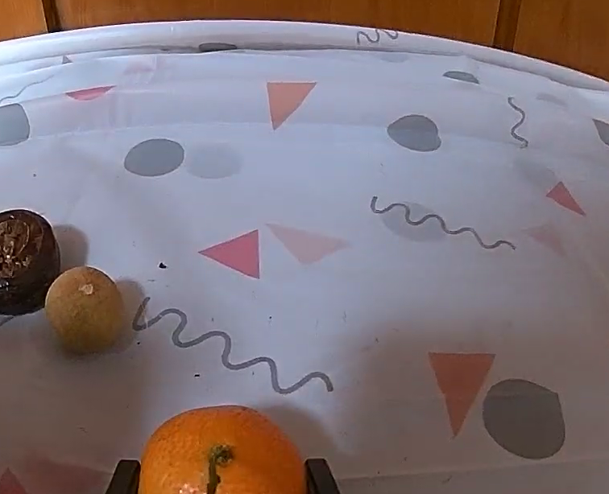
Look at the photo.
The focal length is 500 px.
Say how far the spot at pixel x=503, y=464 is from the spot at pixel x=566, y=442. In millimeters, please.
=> 26 mm.
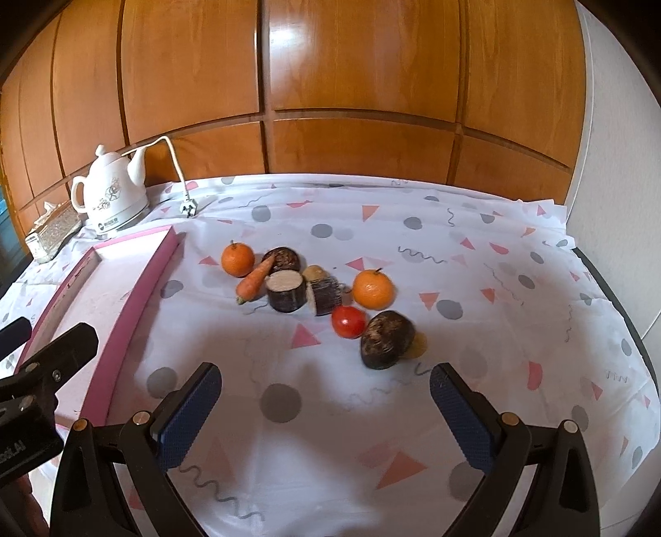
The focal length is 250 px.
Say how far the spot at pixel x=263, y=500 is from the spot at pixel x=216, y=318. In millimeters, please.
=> 166 mm.
